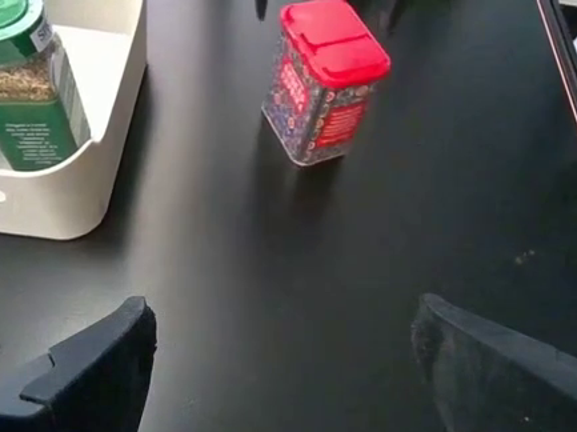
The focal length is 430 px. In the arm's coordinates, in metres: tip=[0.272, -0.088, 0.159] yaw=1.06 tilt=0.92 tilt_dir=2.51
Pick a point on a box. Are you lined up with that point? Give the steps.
Box: pixel (327, 80)
Where the gripper would land if it went straight down: (222, 425)
Error right in the picture ≈ 0.043 m
Error up in the picture ≈ 0.164 m
Picture right, in the arm's axes = (cos(yaw), sin(yaw)) = (cos(1.06), sin(1.06)) = (0.489, 0.872)
Picture up, in the arm's axes = (-sin(yaw), cos(yaw)) = (-0.872, 0.489)
Move = error right * picture right + error up * picture up = 0.043 * (0.489, 0.872) + 0.164 * (-0.872, 0.489) = (-0.122, 0.118) m
Goal = tip + move = (0.272, -0.088) + (-0.122, 0.118) = (0.150, 0.030) m
Distance to move = sqrt((-0.122)^2 + 0.118^2) = 0.170 m
Lined up (within 0.02 m)? 0.170 >= 0.02, so no
